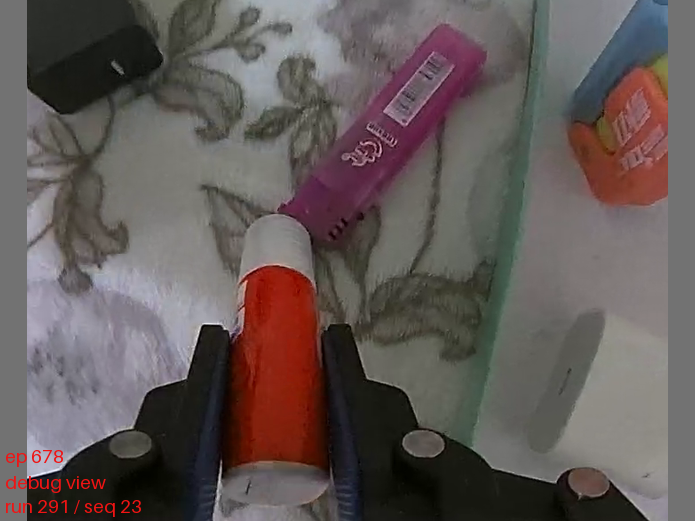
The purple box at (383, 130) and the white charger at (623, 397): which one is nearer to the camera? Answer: the white charger
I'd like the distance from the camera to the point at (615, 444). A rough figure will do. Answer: 122 mm
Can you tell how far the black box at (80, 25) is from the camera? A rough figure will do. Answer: 141 mm
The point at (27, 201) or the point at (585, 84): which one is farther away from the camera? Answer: the point at (27, 201)
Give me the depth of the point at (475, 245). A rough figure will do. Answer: 160 mm
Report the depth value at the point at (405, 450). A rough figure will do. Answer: 82 mm
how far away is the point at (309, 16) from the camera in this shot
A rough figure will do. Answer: 172 mm
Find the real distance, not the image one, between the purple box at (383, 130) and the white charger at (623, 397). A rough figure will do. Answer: 99 mm
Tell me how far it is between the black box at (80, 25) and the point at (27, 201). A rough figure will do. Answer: 65 mm
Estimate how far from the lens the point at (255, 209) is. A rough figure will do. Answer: 164 mm
